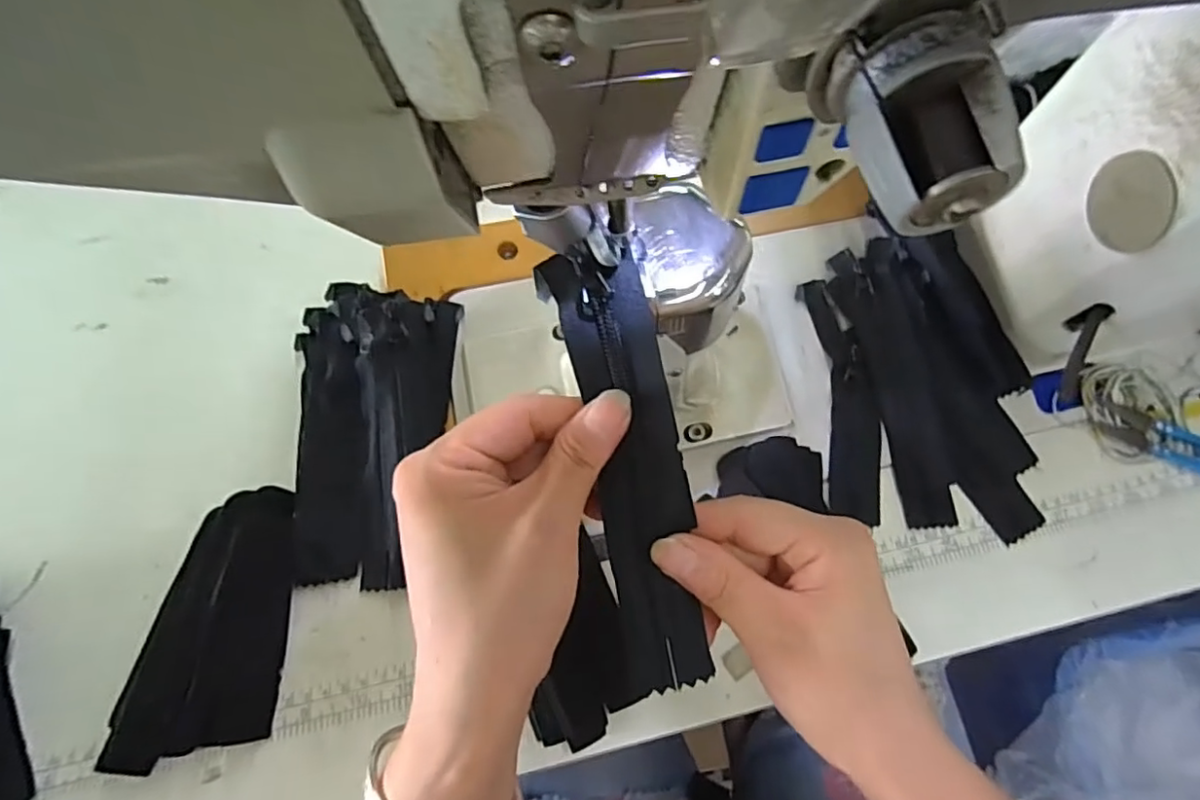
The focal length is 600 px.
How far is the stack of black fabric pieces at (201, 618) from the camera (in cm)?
33.4
